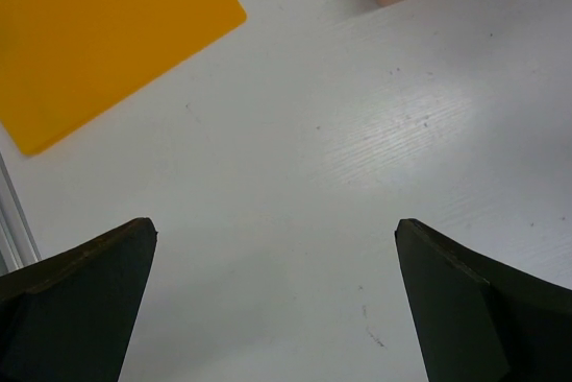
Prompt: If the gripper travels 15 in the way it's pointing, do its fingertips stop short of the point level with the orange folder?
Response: no

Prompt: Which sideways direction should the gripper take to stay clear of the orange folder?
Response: right

